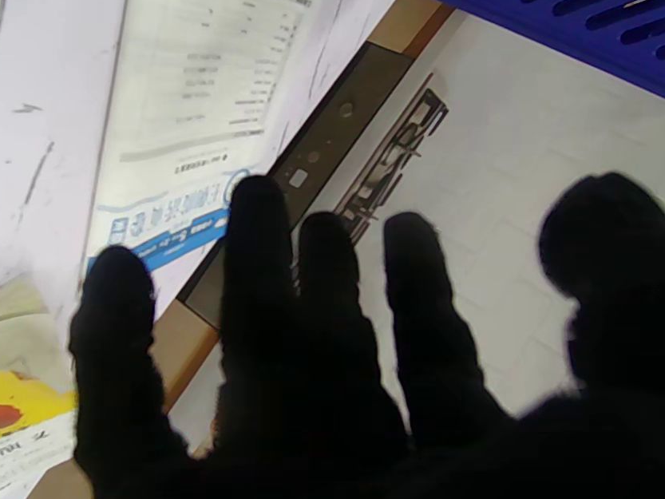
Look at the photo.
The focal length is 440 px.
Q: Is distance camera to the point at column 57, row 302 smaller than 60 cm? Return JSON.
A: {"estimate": true}
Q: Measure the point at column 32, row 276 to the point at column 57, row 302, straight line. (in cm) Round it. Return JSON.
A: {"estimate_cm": 4}
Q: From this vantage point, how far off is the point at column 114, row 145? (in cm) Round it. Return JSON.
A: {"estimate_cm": 26}
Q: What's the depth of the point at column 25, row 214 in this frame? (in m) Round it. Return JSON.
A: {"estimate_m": 0.23}
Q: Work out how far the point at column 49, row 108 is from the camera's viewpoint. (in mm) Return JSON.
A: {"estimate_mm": 215}
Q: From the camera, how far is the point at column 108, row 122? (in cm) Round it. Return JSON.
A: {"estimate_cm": 25}
